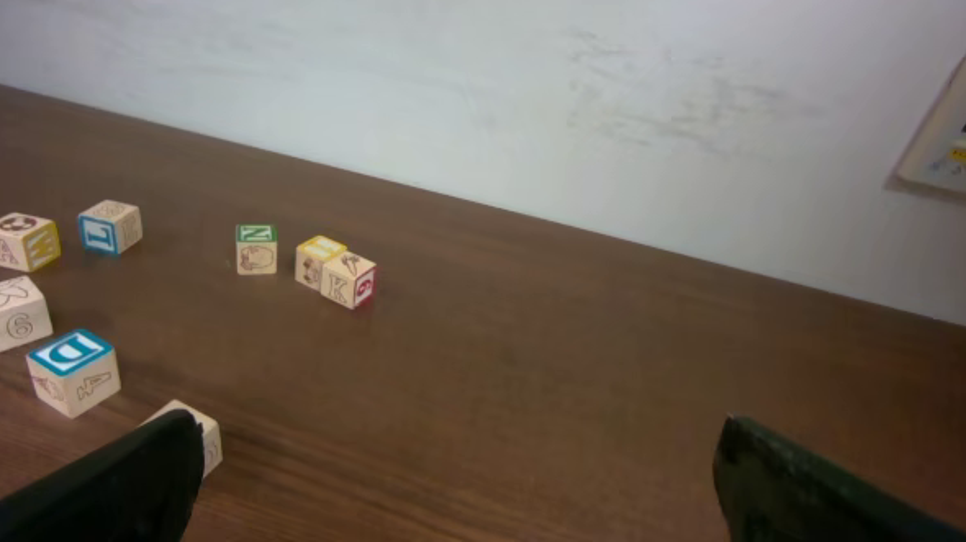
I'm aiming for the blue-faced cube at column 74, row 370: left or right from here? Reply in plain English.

The blue-faced cube at column 74, row 370 lies to the gripper's left.

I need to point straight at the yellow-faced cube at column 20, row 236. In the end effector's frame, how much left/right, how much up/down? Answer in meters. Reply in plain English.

To center the yellow-faced cube at column 20, row 236 on the tool axis, the gripper moves 0.306m left and 0.075m down.

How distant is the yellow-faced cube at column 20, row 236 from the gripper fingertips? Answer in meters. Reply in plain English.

The distance from the fingertips to the yellow-faced cube at column 20, row 236 is 0.409m.

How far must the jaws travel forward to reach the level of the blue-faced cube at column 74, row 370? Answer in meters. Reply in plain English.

In the gripper's forward direction, the gap from the tips to the blue-faced cube at column 74, row 370 measures 0.149m.

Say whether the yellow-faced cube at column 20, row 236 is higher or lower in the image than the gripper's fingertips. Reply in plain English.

In the image, the yellow-faced cube at column 20, row 236 appears higher than the gripper's fingertips.

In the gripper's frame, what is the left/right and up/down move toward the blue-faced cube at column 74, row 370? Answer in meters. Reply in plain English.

The alignment correction needed for the blue-faced cube at column 74, row 370 in the gripper's own frame is 0.201m left and 0.102m down.

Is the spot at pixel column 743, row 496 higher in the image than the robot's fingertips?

No.

